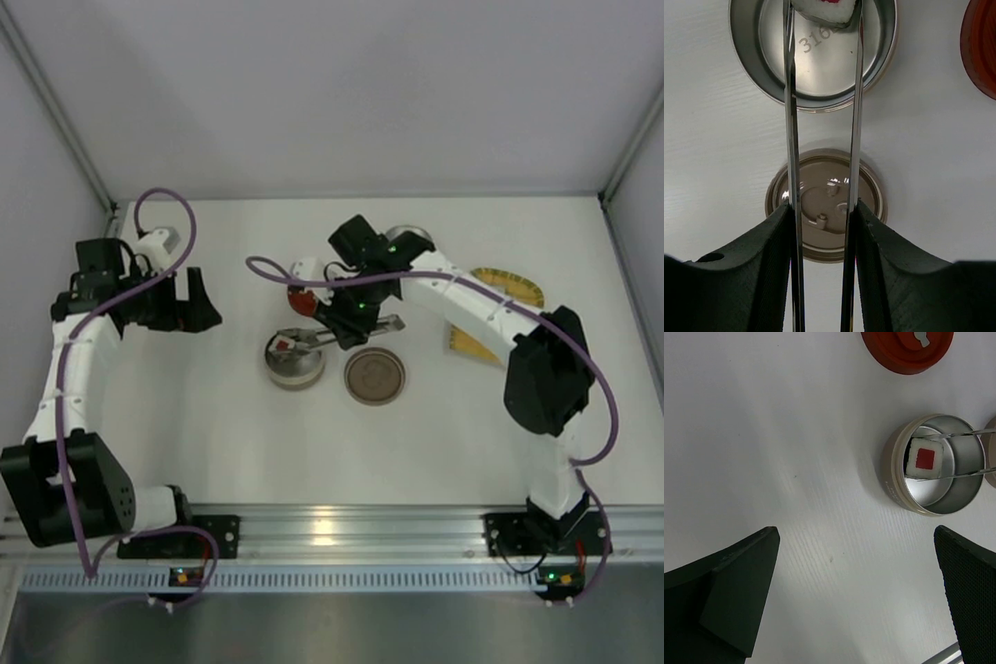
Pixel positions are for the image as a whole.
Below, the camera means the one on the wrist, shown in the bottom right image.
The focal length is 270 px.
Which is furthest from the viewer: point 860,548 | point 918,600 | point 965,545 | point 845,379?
point 918,600

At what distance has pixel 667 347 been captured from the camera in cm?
26.0

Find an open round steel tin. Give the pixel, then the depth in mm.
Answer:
(965,448), 315 mm

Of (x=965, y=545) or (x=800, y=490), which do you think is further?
(x=800, y=490)

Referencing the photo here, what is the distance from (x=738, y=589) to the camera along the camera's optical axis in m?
0.104

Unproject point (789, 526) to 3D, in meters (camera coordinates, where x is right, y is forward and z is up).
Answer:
(-0.045, 0.301, -0.031)

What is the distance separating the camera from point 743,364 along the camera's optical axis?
276 millimetres

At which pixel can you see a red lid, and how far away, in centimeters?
(907, 344), 29.8 centimeters

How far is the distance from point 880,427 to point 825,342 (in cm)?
11.1

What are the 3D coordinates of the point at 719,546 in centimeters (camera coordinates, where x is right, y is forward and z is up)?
(-11.3, 28.5, -5.0)

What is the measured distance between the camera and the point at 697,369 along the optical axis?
26.7 cm

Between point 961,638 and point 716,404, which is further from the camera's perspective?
point 716,404

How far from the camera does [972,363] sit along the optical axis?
1.112ft

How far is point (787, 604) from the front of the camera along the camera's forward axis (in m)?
0.307

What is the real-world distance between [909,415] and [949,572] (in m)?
0.248

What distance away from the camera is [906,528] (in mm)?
336

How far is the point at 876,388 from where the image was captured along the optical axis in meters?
0.311

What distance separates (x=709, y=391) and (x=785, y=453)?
0.092 metres

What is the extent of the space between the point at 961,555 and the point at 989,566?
0.076 ft
